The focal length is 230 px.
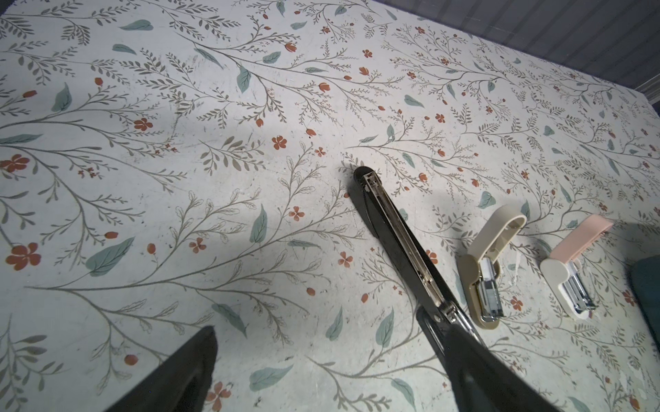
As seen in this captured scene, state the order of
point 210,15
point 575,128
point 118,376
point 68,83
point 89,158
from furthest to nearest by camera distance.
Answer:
point 575,128 → point 210,15 → point 68,83 → point 89,158 → point 118,376

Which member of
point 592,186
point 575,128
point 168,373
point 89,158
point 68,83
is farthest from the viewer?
point 575,128

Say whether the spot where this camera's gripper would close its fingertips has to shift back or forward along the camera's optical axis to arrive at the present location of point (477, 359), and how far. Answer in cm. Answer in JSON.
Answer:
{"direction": "back", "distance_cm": 1.9}

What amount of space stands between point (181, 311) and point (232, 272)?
43 mm

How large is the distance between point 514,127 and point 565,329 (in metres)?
0.275

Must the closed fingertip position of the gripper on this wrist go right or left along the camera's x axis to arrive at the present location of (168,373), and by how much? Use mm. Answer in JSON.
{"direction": "left", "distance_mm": 47}

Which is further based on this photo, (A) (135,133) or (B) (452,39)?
(B) (452,39)

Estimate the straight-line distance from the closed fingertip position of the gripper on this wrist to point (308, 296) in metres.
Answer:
0.110

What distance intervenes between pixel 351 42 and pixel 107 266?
15.11 inches

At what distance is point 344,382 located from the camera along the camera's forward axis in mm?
181

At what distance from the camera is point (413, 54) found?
38.2 centimetres

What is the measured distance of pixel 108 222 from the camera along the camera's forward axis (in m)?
0.184

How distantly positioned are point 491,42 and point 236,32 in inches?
19.15

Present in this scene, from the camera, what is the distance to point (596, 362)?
0.243 m

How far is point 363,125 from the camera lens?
29.2cm

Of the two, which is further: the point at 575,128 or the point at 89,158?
the point at 575,128

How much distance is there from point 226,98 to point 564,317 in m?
0.437

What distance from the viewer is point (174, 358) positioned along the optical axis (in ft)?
0.242

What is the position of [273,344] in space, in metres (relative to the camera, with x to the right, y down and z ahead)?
(-0.045, 0.100, 0.180)

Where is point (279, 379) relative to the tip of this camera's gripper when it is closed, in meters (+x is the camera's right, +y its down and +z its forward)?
(-0.037, 0.070, 0.078)

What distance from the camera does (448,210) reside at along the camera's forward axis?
274 mm

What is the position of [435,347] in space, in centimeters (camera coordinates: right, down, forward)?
(9.3, 11.8, 20.6)

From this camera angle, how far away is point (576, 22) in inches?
18.72

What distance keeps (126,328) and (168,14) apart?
0.330 meters

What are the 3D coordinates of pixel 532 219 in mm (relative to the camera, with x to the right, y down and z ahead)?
(264, 17, 302)

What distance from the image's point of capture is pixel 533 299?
25.5 centimetres

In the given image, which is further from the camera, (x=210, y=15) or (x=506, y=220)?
(x=210, y=15)
